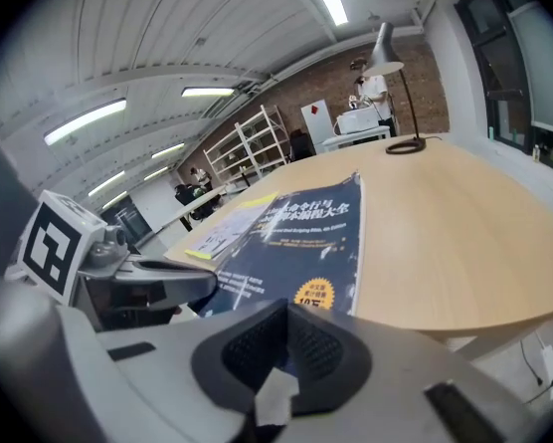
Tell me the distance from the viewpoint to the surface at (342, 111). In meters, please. about 2.84 m
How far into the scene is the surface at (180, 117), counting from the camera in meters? about 3.29 m
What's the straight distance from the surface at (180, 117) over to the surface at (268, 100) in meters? about 2.45 m
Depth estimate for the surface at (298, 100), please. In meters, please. about 3.16 m
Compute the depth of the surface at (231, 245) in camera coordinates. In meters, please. about 0.29 m
